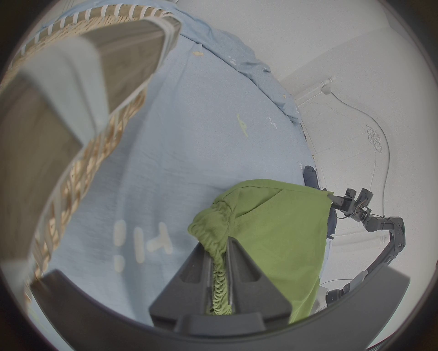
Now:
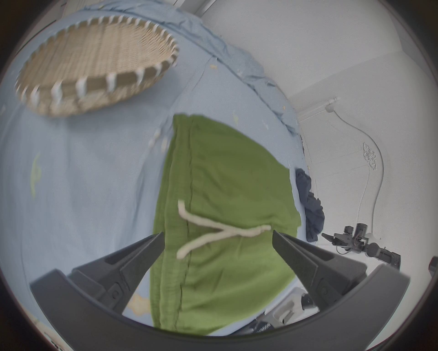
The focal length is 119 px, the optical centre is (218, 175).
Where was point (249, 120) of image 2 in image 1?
[259, 125]
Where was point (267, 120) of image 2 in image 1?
[273, 116]
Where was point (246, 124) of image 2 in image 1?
[258, 132]
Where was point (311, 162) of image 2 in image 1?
[315, 150]
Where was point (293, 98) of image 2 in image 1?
[285, 82]
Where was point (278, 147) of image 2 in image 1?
[290, 148]
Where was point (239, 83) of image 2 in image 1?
[234, 73]
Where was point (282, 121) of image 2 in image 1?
[284, 112]
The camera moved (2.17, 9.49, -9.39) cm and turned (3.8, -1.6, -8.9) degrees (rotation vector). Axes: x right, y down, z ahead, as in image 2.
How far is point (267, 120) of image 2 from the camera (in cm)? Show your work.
In image 1: (273, 116)
Lens distortion: too large to triangulate
Estimated depth ~ 49.3 cm
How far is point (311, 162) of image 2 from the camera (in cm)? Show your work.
In image 1: (315, 150)
Lens distortion: too large to triangulate
Estimated depth ~ 90.2 cm
